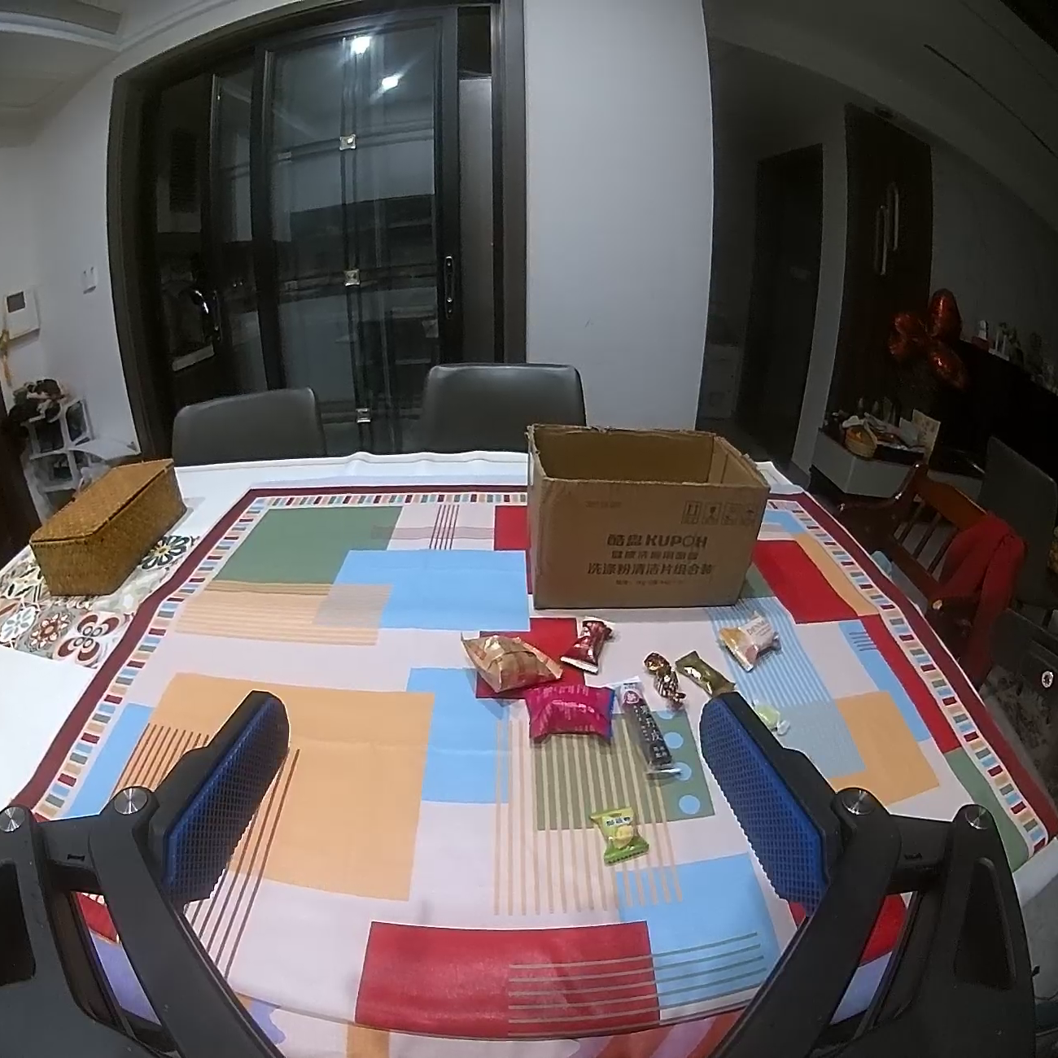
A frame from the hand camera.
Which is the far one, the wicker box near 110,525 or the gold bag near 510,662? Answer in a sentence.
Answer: Given the wicker box near 110,525 and the gold bag near 510,662, the farther one from the lens is the wicker box.
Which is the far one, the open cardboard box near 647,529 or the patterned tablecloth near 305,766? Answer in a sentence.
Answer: Given the open cardboard box near 647,529 and the patterned tablecloth near 305,766, the farther one from the lens is the open cardboard box.
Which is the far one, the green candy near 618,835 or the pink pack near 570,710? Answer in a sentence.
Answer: Given the green candy near 618,835 and the pink pack near 570,710, the farther one from the lens is the pink pack.
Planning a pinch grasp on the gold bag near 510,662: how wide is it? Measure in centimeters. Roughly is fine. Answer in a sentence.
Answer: Measured across, the gold bag near 510,662 comes to 5cm.
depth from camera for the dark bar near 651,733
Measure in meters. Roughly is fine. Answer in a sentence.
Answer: Looking through the camera, the dark bar near 651,733 is about 0.36m away.
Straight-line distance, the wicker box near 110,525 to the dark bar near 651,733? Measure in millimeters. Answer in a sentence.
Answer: Between the wicker box near 110,525 and the dark bar near 651,733, the distance is 686mm.
